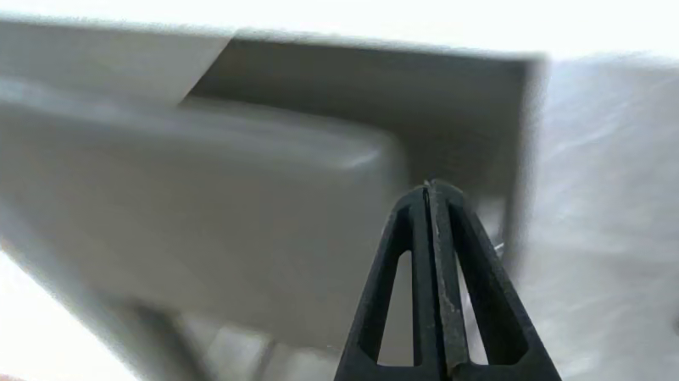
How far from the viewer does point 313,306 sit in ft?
1.269

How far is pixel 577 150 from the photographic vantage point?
4.180 feet

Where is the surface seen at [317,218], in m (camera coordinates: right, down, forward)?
(-0.011, 0.015, 0.293)

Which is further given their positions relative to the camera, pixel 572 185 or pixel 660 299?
pixel 572 185

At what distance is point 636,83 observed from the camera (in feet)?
4.547

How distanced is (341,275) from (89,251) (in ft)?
0.763

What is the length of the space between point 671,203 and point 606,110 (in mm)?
319

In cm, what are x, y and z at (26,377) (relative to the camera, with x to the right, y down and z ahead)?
(-63.1, 38.1, 114.7)

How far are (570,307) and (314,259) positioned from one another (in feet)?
2.769

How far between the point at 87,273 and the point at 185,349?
24.7 centimetres

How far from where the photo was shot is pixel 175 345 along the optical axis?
2.253 ft

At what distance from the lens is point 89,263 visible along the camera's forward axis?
476mm

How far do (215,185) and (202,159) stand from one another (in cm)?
2.0

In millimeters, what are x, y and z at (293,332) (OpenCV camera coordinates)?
(-36, 114, 441)

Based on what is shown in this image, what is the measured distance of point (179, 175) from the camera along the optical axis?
310mm

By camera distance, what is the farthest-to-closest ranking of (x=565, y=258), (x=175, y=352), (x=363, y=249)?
(x=565, y=258) → (x=175, y=352) → (x=363, y=249)

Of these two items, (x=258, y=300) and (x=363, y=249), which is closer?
(x=363, y=249)

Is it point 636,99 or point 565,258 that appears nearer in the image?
point 565,258

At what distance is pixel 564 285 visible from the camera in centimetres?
104.7

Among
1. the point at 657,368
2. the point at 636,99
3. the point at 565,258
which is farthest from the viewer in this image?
the point at 636,99

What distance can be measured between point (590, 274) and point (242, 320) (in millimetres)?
830

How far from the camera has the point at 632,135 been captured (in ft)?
4.164

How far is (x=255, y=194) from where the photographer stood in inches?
11.61
